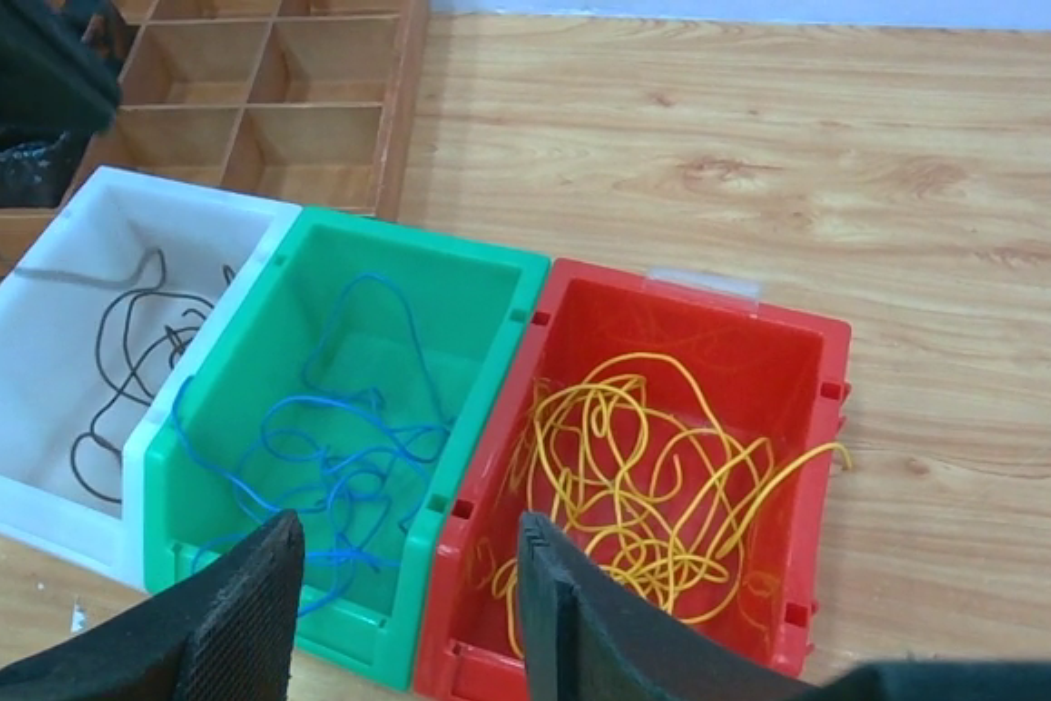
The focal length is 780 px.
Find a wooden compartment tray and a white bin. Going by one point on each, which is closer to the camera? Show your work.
Wooden compartment tray: pixel (271, 82), depth ≈ 49.8 cm
White bin: pixel (15, 391), depth ≈ 37.4 cm
Depths: 37.4 < 49.8
Closer to the camera: white bin
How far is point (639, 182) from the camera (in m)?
0.460
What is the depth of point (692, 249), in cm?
42.9
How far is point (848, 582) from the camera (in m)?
0.325
